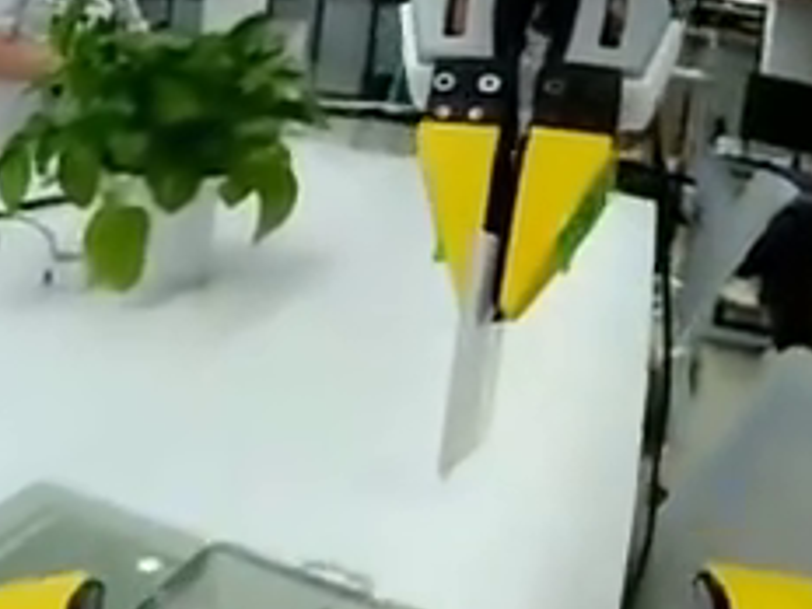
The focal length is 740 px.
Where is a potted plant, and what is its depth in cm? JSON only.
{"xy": [159, 124], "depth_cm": 67.8}
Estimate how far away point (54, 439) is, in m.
0.455
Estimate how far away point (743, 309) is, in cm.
284.6
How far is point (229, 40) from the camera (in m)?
0.713
